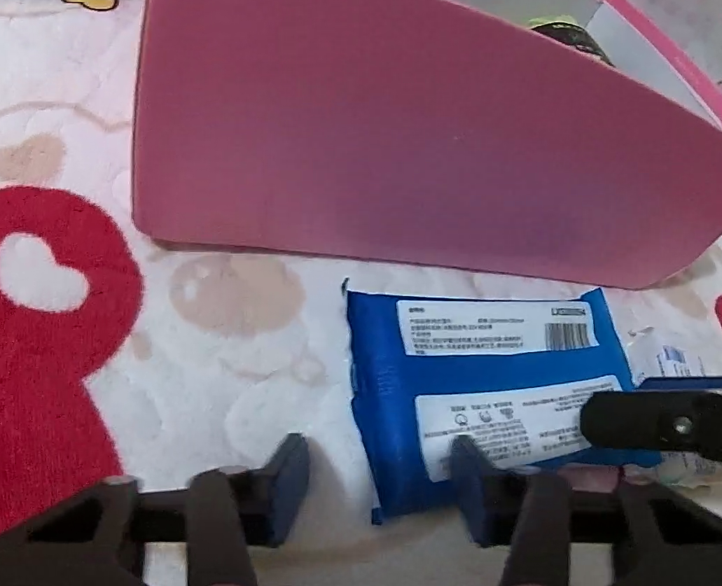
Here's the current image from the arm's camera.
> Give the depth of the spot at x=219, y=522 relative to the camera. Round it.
8cm
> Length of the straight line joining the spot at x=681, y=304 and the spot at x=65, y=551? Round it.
33cm
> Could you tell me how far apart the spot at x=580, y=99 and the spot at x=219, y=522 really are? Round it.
16cm
